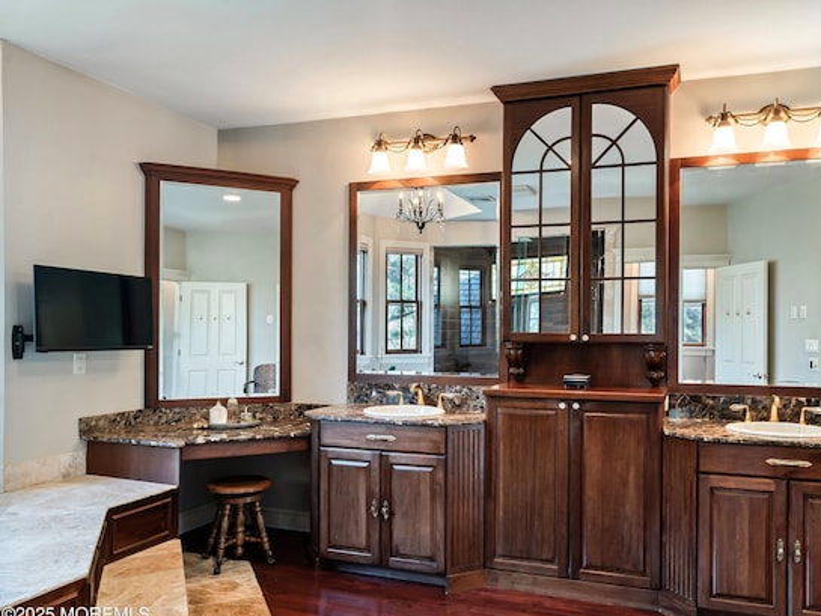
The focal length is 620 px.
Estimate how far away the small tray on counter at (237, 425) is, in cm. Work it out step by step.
Endpoints: (207, 427), (260, 423)
Real span: about 30.4 cm
Span in the image = sqrt((260 - 207)^2 + (427 - 423)^2) = 53 px
Distance = focal length * real span / span in the image = 620 * 30.4 / 53 = 355.6 cm
